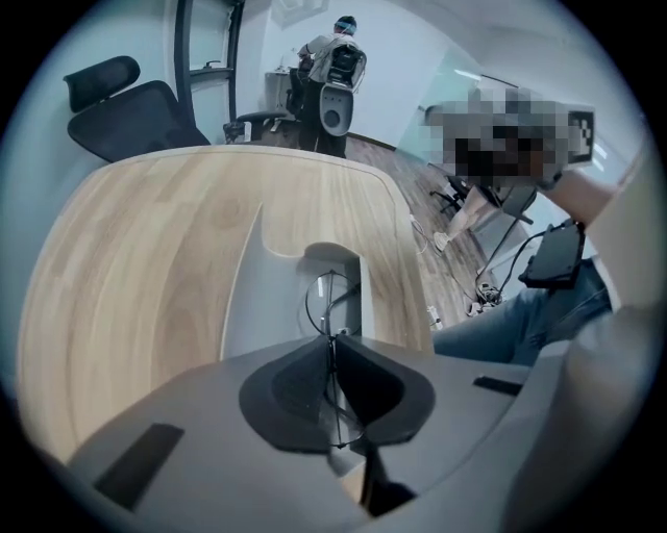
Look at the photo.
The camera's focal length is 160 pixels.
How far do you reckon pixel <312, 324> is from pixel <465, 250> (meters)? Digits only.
2.205
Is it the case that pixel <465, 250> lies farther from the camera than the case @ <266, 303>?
yes
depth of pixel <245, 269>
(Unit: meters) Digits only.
0.127
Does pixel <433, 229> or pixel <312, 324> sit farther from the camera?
pixel <433, 229>
